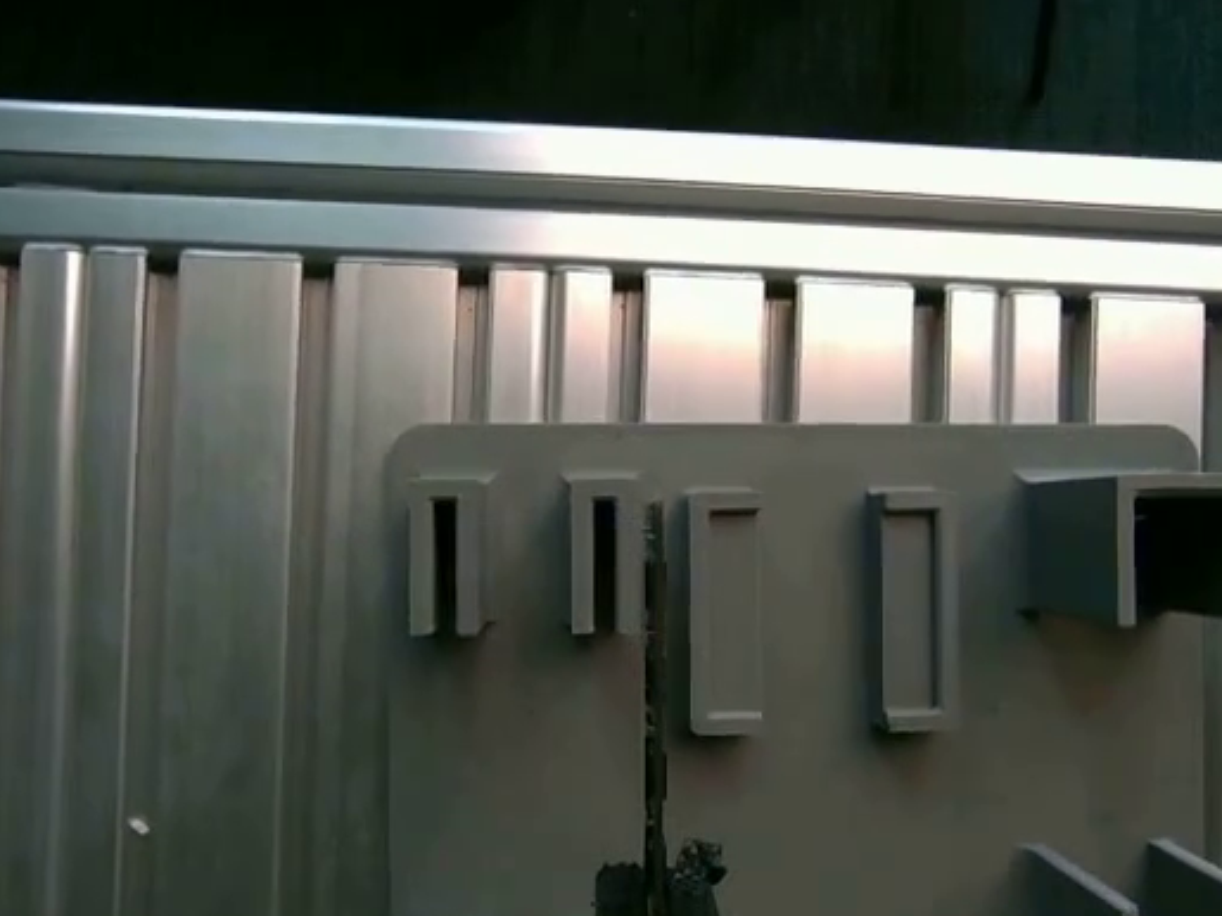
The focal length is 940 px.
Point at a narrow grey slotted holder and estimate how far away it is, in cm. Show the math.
Position in the image: (936, 622)
Edge pixels: (390, 741), (1204, 741)
Apparent size = 1204 - 390 = 814 px
Actual size: about 20.8 cm
Distance from the camera = focal length * actual size / apparent size = 940 * 20.8 / 814 = 24.0 cm
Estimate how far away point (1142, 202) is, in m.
0.25
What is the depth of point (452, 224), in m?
0.24
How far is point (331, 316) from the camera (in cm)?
23.8
